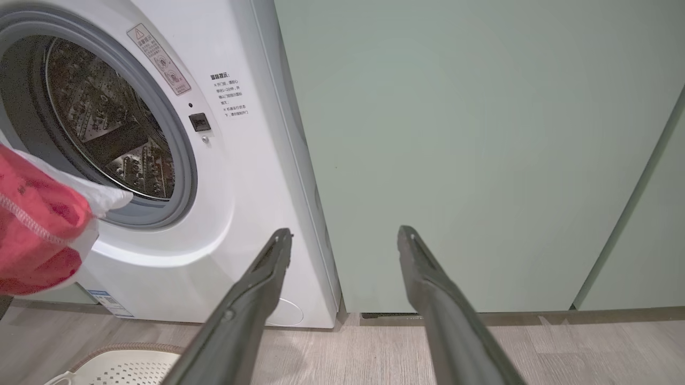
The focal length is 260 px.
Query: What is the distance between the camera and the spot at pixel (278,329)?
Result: Maybe 624mm.
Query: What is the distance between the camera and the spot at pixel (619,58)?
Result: Maybe 250mm.
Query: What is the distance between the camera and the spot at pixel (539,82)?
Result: Maybe 271mm.
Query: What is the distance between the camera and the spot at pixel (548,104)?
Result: Maybe 282mm.
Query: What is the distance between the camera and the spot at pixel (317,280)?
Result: Maybe 484mm.
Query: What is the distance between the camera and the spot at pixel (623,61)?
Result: Maybe 251mm.
